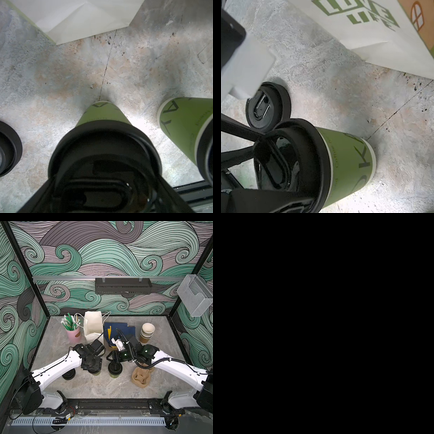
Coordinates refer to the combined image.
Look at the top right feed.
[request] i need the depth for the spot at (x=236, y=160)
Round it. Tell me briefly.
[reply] About 0.20 m from the camera.
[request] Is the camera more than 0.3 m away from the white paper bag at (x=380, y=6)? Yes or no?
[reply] no
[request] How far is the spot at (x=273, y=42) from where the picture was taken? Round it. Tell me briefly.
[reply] 0.42 m.
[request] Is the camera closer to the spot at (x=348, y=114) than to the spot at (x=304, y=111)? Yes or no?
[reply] yes
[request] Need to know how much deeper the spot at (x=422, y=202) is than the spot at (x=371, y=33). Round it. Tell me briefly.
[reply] About 0.04 m further away.
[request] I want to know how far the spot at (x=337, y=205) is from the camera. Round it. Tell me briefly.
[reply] About 0.29 m.
